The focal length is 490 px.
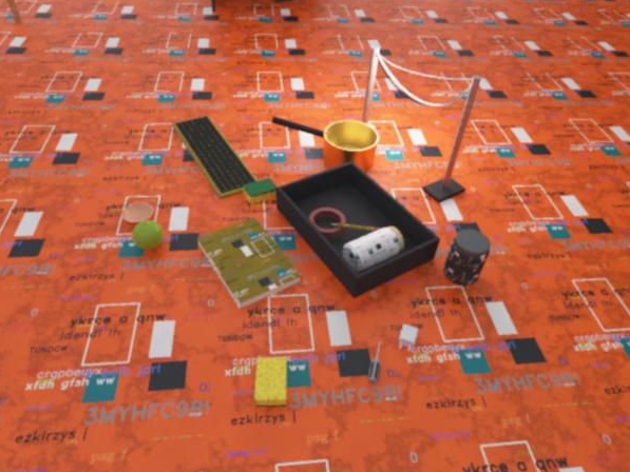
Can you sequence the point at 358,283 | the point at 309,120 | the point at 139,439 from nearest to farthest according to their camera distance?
the point at 139,439, the point at 358,283, the point at 309,120

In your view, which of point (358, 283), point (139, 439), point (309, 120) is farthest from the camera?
point (309, 120)

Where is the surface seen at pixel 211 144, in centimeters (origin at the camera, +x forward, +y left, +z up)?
(156.7, 33.4, 29.5)

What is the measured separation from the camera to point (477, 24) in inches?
98.04

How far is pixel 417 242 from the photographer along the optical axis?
1.294 meters

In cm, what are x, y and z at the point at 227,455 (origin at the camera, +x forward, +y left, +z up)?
(89.0, 16.0, -40.2)

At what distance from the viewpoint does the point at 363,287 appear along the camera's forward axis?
1156 millimetres

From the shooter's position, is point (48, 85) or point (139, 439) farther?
point (48, 85)

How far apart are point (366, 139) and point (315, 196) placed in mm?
304

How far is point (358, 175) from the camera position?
1.426 meters

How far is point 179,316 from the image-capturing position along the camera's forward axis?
3.622 feet

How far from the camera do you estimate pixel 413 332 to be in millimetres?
1074

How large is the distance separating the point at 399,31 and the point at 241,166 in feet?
4.436

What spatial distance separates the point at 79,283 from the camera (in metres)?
1.157

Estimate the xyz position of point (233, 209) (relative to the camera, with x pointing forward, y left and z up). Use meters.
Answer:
(1.375, 0.230, 0.076)

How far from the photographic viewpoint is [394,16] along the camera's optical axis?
2.515 m

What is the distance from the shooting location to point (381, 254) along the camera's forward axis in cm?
119.9

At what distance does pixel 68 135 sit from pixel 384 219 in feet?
3.510

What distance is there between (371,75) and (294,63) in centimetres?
60.6

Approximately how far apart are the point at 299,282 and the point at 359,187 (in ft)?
1.318

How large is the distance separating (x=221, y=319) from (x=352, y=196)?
22.01 inches

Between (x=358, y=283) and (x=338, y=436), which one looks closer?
(x=338, y=436)
